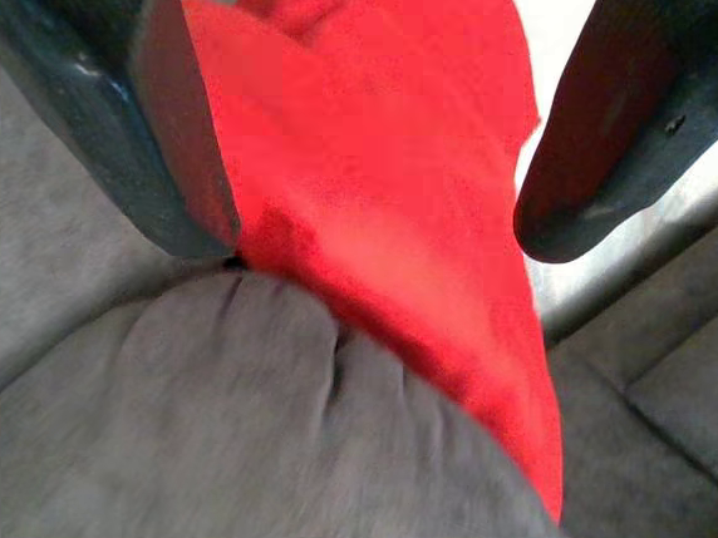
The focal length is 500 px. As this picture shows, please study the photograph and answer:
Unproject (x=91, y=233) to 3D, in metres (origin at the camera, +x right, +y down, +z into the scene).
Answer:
(-0.088, -0.012, 0.165)

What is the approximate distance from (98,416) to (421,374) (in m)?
0.124

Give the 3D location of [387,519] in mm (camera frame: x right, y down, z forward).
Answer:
(7, 64, 126)

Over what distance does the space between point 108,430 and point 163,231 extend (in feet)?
0.246

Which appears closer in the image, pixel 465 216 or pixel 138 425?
pixel 138 425

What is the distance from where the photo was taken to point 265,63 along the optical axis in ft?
0.605

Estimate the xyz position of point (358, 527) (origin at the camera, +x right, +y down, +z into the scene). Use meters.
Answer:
(0.000, 0.064, 0.122)

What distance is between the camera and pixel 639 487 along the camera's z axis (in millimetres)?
673

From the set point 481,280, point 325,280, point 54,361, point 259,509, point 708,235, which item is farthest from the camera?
point 708,235

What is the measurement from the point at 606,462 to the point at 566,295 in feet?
1.092

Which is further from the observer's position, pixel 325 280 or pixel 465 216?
pixel 465 216

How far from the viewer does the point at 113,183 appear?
0.065 meters

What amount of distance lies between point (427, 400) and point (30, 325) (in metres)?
0.129

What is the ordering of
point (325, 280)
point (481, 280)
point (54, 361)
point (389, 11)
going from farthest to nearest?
point (389, 11)
point (481, 280)
point (325, 280)
point (54, 361)

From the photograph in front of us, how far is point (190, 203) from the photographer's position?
2.89 inches

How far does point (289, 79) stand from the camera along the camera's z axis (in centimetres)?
18.5

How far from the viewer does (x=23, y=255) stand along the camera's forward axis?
15.3 centimetres

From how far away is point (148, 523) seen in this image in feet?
0.385

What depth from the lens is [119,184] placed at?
6.6cm

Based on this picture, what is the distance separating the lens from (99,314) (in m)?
0.167

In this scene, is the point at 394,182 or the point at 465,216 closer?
the point at 394,182

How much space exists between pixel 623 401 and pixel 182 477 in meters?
0.814

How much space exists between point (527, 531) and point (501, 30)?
0.488 meters
